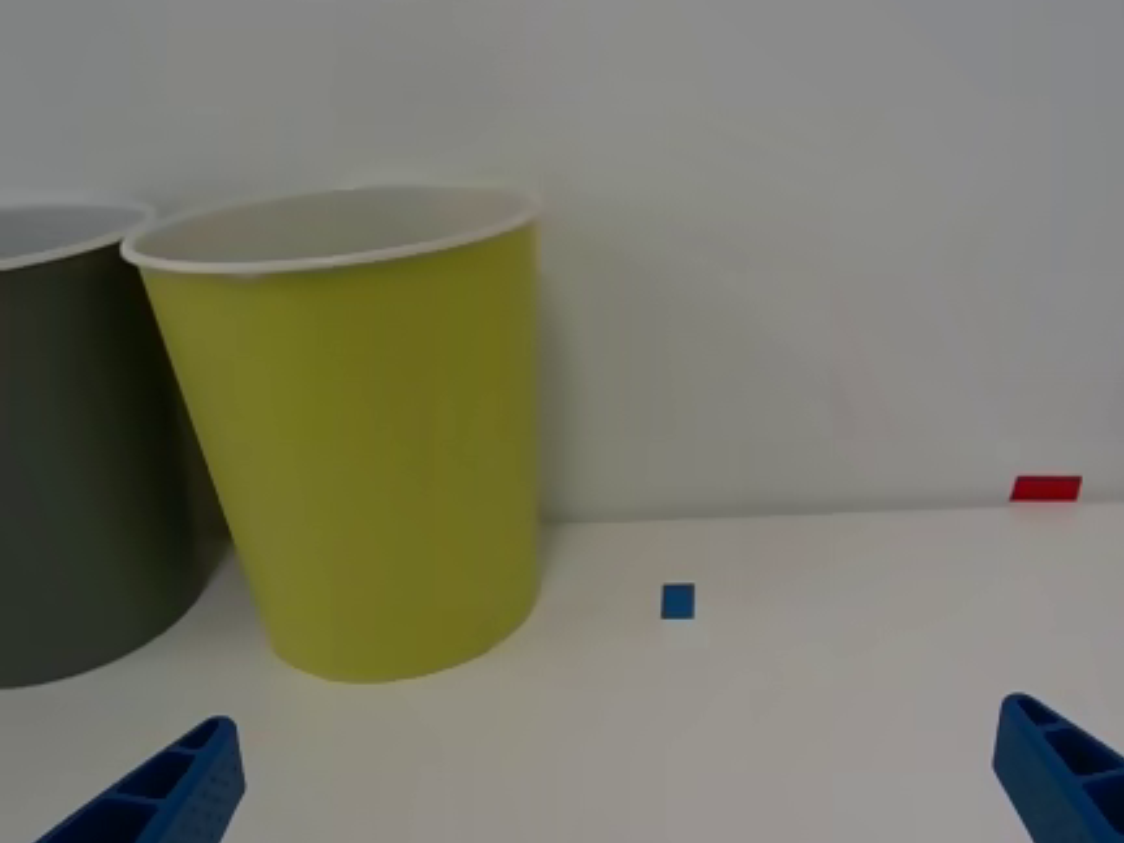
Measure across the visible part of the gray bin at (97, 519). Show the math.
Actual size: about 26.7 cm
Edges: (104, 204), (104, 662)
Apparent size = 662 - 204 = 458 px
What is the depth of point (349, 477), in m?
0.47
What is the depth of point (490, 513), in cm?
52.6
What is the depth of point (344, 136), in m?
0.59
